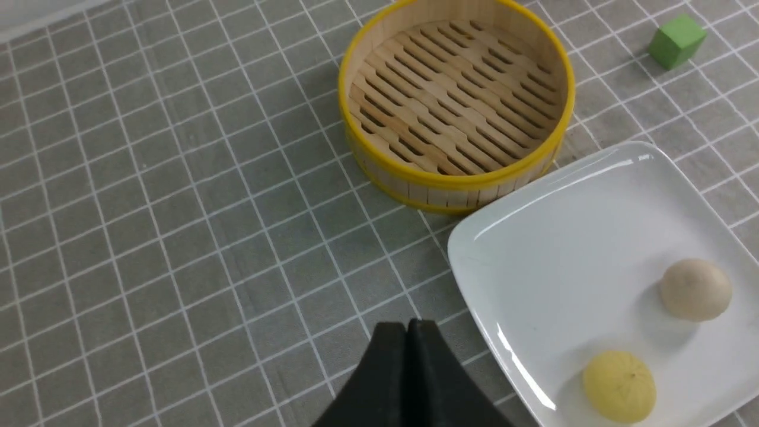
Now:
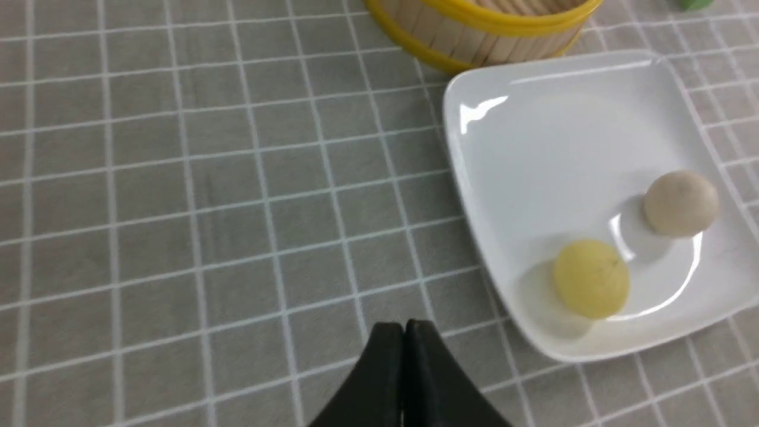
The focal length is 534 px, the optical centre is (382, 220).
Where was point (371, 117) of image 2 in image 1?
[394, 278]
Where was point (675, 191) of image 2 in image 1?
[684, 285]
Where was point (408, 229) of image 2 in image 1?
hidden
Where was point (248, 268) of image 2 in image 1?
out of view
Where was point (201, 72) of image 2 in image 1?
[253, 282]
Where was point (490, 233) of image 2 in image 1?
[517, 365]
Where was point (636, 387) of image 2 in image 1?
out of view
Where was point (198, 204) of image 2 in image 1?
[278, 399]
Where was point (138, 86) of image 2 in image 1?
[210, 311]
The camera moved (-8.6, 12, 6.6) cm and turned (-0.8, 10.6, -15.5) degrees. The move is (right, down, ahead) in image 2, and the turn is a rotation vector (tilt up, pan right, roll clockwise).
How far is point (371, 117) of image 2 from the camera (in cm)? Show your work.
In image 1: (394, 278)
Lens distortion: small
Without the rotation = (394, 278) rotated by (0.8, -10.6, 15.5) degrees = (280, 259)
Disparity in y = 259 - 117 = 142 px
Pixels from centre = 259 - 220 = 39 px
Depth = (focal length × move down - pixels from centre × move ahead) / disparity = (534 × 12 - 39 × 6.6) / 142 = (6408 - 257.4) / 142 = 6150.6 / 142 = 43.3 cm
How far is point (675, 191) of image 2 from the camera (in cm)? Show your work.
In image 1: (684, 285)
Lens distortion: small
Without the rotation = (684, 285) rotated by (0.8, -10.6, 15.5) degrees = (541, 332)
Disparity in y = 332 - 191 = 141 px
Pixels from centre = 332 - 220 = 112 px
Depth = (focal length × move down - pixels from centre × move ahead) / disparity = (534 × 12 - 112 × 6.6) / 141 = (6408 - 739.2) / 141 = 5668.8 / 141 = 40.2 cm
